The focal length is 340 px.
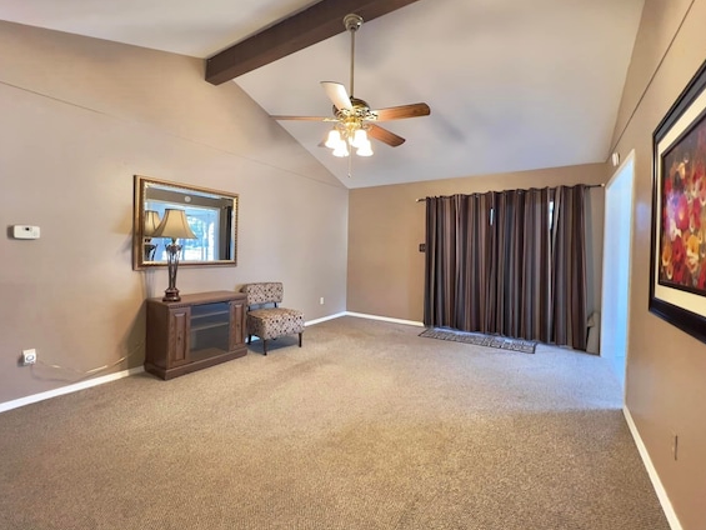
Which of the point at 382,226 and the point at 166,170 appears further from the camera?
the point at 382,226

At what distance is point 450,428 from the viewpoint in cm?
248

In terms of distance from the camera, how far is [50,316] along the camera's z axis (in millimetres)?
2837

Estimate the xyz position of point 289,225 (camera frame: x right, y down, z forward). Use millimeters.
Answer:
(-955, -600, 5138)

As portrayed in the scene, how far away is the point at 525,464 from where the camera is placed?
2069mm

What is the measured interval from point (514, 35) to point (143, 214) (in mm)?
3712

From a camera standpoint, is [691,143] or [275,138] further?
[275,138]

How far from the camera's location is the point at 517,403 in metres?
2.89

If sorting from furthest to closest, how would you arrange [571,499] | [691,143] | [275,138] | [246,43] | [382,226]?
1. [382,226]
2. [275,138]
3. [246,43]
4. [571,499]
5. [691,143]

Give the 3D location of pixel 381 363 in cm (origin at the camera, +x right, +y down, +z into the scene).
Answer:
(32, 109, 384)

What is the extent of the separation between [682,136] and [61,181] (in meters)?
4.13

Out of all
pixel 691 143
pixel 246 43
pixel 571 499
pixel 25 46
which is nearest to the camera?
pixel 691 143

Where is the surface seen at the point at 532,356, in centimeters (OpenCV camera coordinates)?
(216, 110, 411)

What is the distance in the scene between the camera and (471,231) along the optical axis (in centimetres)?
509

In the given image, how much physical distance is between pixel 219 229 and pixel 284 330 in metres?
1.45

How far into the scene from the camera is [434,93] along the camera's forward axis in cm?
361

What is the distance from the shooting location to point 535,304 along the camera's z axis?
15.3ft

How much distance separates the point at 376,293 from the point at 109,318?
13.1 ft

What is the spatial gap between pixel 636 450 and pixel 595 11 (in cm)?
308

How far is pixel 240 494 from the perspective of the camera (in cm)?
180

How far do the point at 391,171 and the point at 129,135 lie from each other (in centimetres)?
356

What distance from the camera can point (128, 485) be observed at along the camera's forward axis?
1841mm

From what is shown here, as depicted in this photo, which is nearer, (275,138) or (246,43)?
(246,43)
